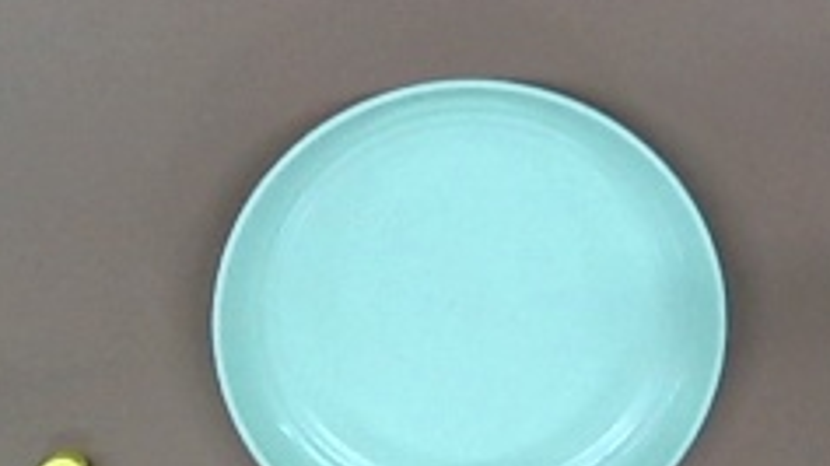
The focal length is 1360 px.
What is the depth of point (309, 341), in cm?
54.5
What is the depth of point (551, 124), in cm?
52.3
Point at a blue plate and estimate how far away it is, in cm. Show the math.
Position in the image: (467, 285)
Opposite edges: (215, 322), (726, 322)
Apparent size = 726 - 215 = 511 px
Physical size ≈ 19.9 cm
Distance from the camera = focal length × physical size / apparent size = 1360 × 19.9 / 511 = 53.0 cm
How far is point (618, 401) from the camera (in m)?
0.555
